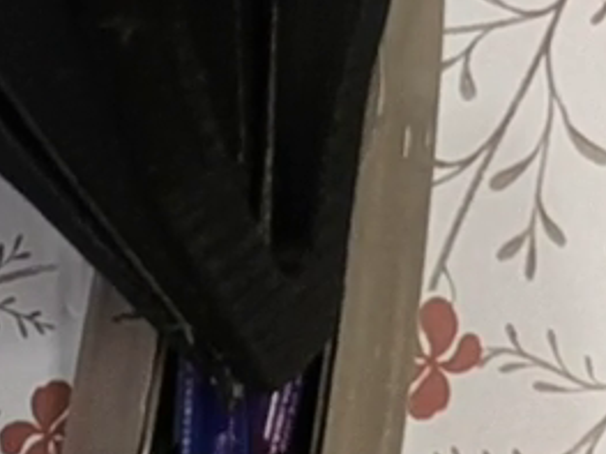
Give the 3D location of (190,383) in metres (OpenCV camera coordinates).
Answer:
(-0.014, 0.021, 0.102)

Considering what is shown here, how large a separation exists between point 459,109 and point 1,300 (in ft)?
0.284

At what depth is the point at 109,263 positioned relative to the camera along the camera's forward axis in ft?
0.267

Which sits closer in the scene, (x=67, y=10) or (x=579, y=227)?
(x=67, y=10)

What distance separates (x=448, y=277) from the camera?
0.433ft

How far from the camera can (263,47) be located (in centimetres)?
9.0

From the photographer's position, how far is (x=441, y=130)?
5.39 inches

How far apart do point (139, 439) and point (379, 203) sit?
47mm

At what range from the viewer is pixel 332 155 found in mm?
90

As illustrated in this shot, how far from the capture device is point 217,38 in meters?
0.091

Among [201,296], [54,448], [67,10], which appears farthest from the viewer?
[54,448]

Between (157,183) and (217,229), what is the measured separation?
1.0 centimetres

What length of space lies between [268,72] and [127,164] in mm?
31

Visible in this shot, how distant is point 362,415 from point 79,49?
69 millimetres

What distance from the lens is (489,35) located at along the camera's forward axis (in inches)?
5.54

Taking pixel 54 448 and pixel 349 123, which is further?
pixel 54 448

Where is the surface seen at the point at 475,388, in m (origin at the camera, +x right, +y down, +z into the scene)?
(0.029, 0.027, 0.129)

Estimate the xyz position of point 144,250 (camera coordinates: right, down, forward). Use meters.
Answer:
(-0.015, 0.002, 0.074)

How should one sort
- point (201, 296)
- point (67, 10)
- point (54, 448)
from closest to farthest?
point (67, 10) < point (201, 296) < point (54, 448)

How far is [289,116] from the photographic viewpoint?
9.0cm

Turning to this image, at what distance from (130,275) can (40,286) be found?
0.174ft

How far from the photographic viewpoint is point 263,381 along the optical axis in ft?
0.301
